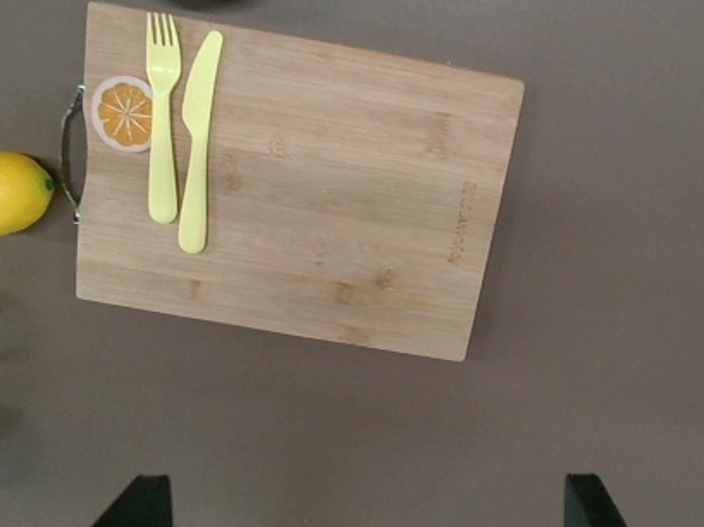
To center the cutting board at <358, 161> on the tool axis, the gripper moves 3.1cm left and 8.9cm up.
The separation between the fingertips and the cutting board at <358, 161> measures 37.5cm.
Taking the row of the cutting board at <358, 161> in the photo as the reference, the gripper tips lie below it.
